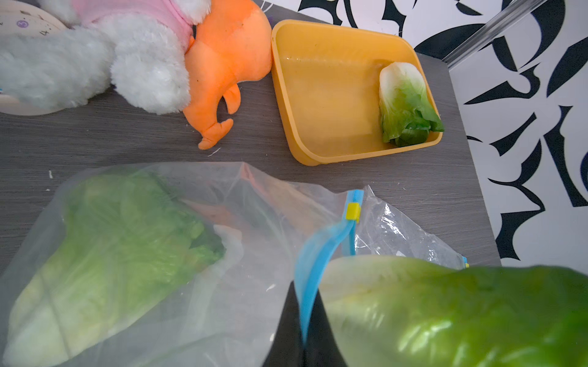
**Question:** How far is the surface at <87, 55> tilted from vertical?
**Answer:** 50 deg

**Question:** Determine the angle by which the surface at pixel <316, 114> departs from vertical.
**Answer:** 88 deg

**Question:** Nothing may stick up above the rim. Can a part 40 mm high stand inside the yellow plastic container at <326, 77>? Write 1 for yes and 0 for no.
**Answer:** 1

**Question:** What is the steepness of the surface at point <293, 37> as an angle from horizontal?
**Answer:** 81 deg

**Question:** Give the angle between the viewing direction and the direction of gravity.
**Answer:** 24 deg

